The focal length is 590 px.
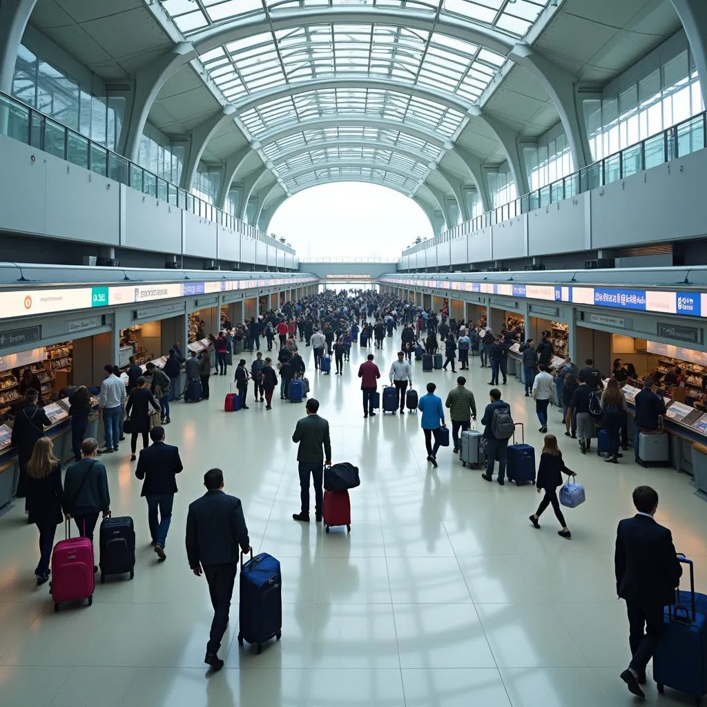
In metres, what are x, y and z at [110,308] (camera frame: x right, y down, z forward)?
(-4.66, -0.87, 11.31)

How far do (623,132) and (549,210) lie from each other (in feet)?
11.5

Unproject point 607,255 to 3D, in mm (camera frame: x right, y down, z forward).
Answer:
(6449, -2501, 15008)

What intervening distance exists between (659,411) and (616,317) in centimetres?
291

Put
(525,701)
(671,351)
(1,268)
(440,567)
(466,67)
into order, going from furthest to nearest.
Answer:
1. (466,67)
2. (671,351)
3. (1,268)
4. (440,567)
5. (525,701)

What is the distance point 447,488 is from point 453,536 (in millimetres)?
1695

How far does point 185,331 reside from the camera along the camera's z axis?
17281 mm

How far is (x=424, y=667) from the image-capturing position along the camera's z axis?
420 centimetres

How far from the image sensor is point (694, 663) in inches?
147

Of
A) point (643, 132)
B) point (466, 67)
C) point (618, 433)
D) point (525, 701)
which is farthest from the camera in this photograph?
point (466, 67)

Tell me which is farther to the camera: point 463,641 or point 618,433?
point 618,433

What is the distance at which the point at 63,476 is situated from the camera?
28.8ft

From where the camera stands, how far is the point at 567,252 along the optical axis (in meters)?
17.0

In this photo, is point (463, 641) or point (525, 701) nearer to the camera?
point (525, 701)

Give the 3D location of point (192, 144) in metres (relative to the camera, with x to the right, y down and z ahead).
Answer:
(-7.00, -9.07, 25.66)

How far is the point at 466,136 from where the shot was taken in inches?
1264

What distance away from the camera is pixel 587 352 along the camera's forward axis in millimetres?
14031

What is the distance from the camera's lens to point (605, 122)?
64.2 feet

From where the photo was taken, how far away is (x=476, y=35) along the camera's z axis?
19.3 m

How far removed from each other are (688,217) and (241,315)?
21.8 m

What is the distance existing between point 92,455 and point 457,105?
25.4 metres

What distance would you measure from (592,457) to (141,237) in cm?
1152

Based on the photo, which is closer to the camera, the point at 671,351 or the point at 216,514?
the point at 216,514
